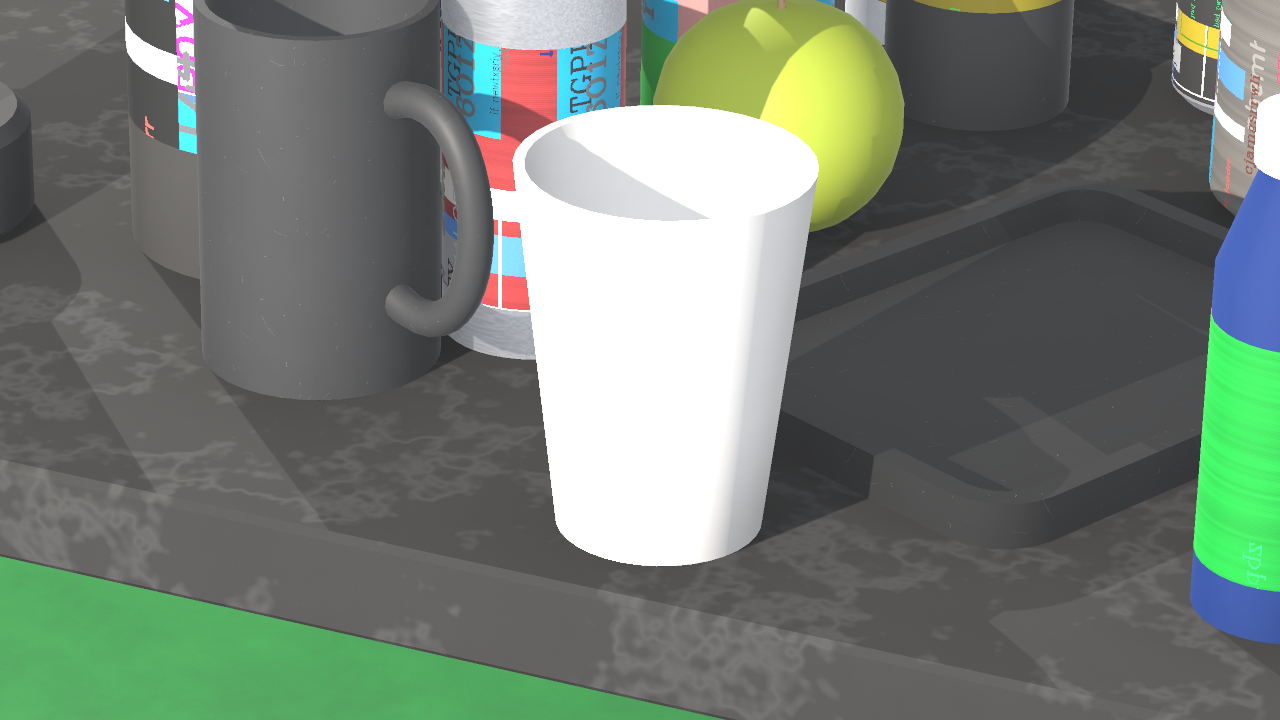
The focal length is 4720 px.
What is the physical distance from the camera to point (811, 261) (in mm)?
1405

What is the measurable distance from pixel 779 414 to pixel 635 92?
0.856 feet

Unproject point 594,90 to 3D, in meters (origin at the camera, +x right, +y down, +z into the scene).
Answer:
(-0.013, -0.075, 1.312)

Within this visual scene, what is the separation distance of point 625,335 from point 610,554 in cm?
6.8

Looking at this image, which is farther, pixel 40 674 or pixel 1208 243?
pixel 40 674

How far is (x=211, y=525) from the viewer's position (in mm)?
1257

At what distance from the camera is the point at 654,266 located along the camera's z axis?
3.876 feet

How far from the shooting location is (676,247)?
1178 mm

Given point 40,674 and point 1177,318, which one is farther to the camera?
point 40,674

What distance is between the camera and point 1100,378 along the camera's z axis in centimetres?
132.9

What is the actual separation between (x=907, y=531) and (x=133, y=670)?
1.345 m

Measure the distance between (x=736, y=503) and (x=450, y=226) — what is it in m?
0.155

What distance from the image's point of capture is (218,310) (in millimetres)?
1318

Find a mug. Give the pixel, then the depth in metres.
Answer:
(330, 195), 1.289 metres

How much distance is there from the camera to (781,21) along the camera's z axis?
139.3 centimetres

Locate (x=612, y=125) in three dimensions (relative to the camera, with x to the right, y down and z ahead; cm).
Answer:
(-0.7, -6.2, 124.1)

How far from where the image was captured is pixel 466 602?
4.047ft

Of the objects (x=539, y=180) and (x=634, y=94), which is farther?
(x=634, y=94)
